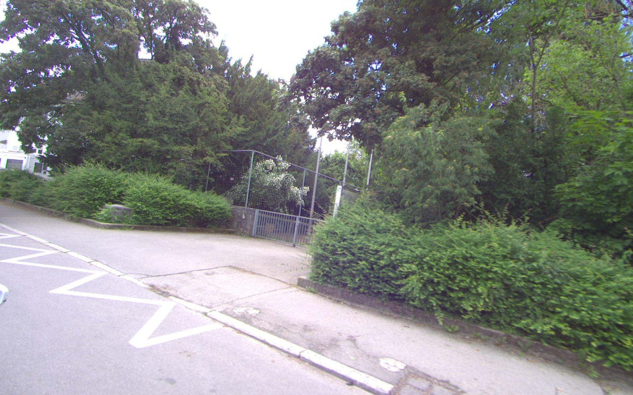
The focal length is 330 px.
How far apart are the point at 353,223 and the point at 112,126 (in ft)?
36.9

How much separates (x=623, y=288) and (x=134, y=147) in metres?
13.4

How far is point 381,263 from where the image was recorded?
16.9 feet

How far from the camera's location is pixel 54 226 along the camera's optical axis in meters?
9.18

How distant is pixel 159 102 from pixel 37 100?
432 centimetres

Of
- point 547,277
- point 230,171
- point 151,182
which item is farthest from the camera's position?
point 230,171

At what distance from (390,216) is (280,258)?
3694mm

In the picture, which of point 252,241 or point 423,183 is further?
point 252,241

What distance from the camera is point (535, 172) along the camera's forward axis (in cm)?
677

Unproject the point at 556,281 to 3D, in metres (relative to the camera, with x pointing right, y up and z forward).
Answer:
(2.99, -1.01, 4.08)

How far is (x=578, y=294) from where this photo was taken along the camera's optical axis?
12.8 ft

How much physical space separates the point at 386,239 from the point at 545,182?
350 centimetres

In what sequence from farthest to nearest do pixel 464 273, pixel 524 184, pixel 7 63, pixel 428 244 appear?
pixel 7 63, pixel 524 184, pixel 428 244, pixel 464 273

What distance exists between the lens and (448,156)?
6.35 metres

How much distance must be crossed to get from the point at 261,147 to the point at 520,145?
14.7 meters

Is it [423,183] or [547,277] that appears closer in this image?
[547,277]

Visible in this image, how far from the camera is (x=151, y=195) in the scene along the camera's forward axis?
10.9m

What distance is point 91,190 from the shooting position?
10347 millimetres

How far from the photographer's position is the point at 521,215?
23.5 ft

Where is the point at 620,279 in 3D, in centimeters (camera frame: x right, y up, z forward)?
(355, -92, 382)

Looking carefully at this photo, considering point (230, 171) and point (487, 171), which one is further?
point (230, 171)

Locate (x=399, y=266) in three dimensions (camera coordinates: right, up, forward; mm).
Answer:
(1277, -1026, 5027)

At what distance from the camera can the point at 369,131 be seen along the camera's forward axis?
20.7ft
